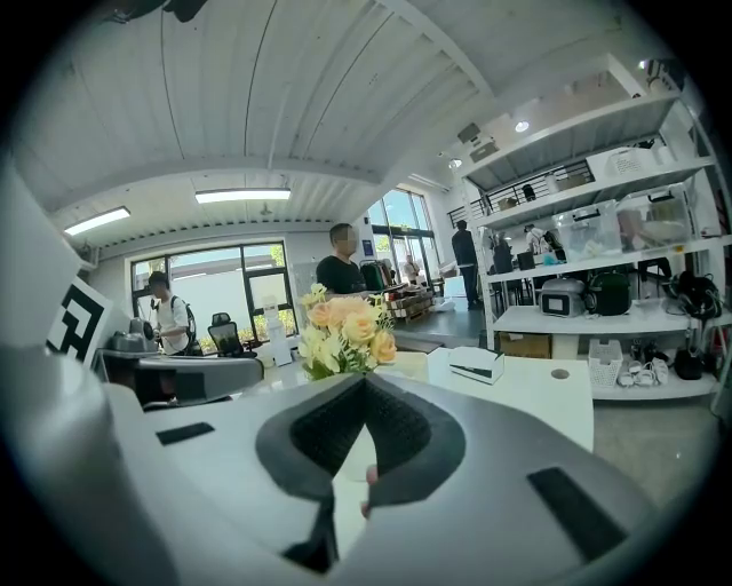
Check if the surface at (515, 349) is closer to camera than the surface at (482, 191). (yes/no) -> Yes
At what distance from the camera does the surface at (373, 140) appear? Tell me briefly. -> Looks like 5.5 feet.
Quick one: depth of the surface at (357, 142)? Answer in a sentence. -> It's 5.5 feet away.
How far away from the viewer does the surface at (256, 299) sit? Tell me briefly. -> Estimated at 10.7 feet.
